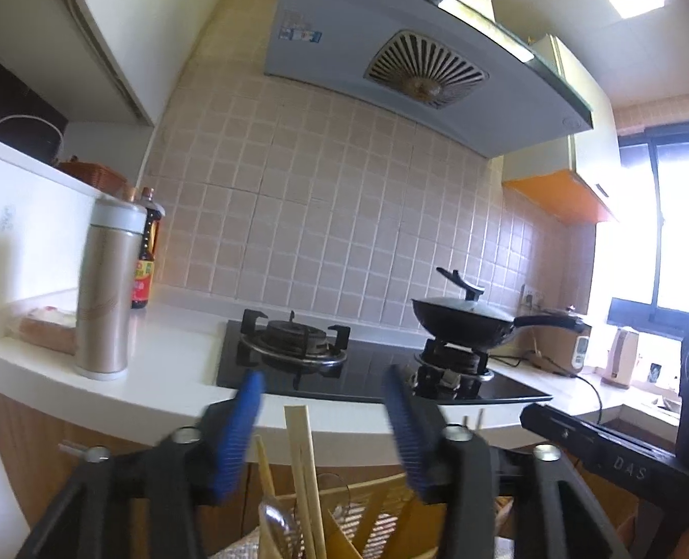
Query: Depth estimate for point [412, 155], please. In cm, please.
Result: About 100.4 cm.
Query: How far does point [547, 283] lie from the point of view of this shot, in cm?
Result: Roughly 127.3 cm from the viewpoint.
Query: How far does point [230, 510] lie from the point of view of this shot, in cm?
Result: The depth is 28.9 cm.
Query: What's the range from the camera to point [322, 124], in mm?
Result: Its depth is about 901 mm.
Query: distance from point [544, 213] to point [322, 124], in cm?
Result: ~107.8 cm
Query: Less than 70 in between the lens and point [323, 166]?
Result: Yes
